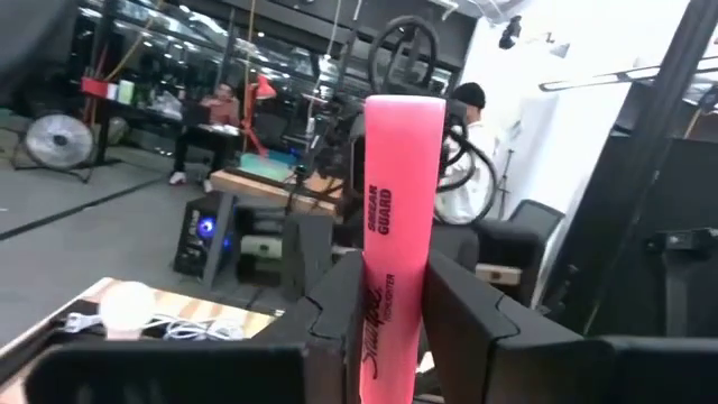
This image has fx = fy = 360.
Q1. Quick sanity check: the pink marker at (x=395, y=213) more than 0.2 feet out from the camera?
A1. Yes.

Q2. Determine the distance from pixel (x=36, y=235) to the pink marker at (x=395, y=213). (Unit: feet) A rough figure will do.
A2. About 10 feet.

Q3. Can you estimate how far pixel (x=518, y=144) is from pixel (x=108, y=195) in feet? A rough figure will do.
A3. About 14 feet.

Q4. What's the z-distance of pixel (x=518, y=144) from the camera in feet? A rough figure will do.
A4. About 14 feet.

Q5. Need depth of pixel (x=144, y=40) from the camera. (Unit: feet) A rough figure will do.
A5. About 13 feet.

Q6. Pixel (x=559, y=64) or pixel (x=36, y=235), which one's closer?
A6. Pixel (x=36, y=235).

Q7. Kindly provide the distance between pixel (x=559, y=64) and pixel (x=144, y=40). (Unit: feet) A rough figure will do.
A7. About 14 feet.

